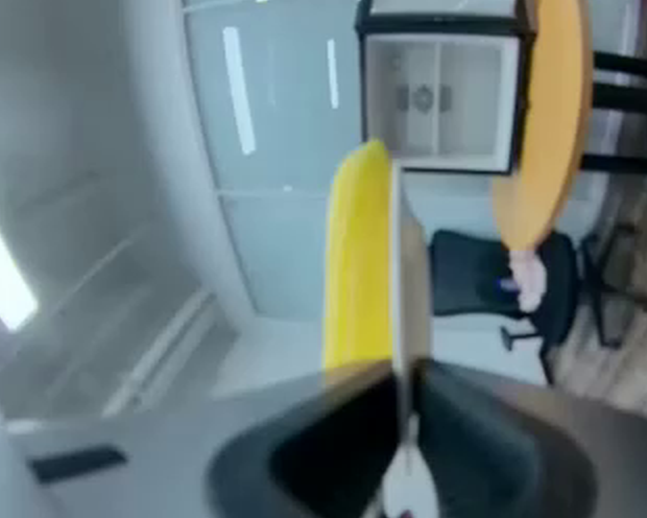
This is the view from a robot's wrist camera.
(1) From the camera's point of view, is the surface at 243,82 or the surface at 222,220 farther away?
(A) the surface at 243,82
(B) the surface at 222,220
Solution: B
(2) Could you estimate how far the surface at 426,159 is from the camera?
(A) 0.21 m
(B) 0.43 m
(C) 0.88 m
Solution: C
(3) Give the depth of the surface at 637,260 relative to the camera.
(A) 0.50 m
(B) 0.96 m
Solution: B
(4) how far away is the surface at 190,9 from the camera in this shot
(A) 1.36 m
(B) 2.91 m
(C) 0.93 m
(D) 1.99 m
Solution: A
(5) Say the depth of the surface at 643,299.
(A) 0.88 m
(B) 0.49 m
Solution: A
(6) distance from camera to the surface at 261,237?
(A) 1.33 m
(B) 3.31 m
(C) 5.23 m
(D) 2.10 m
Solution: D
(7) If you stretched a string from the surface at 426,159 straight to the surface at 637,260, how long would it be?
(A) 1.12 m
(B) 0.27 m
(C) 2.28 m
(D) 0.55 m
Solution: A
